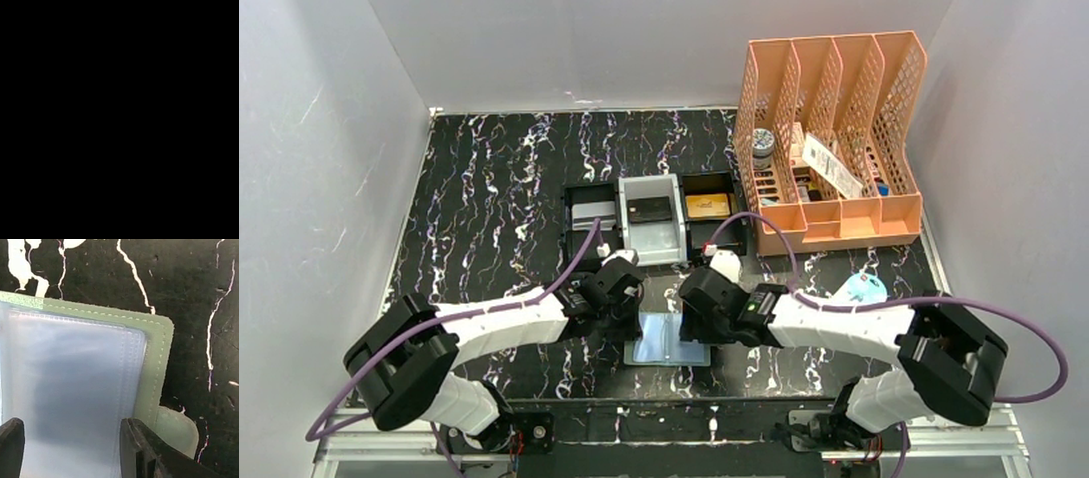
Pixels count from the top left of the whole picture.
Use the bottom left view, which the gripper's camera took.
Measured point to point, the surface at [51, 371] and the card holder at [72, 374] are 1.0 centimeters apart.
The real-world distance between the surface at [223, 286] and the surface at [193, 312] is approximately 1.5 centimeters.
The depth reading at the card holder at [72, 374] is 15.6 centimeters.
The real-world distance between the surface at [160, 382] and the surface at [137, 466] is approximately 5.9 centimeters.
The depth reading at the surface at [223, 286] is 14.0 centimeters.
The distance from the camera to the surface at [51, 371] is 15.8 centimeters.
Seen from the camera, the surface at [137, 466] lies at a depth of 9.9 centimeters.
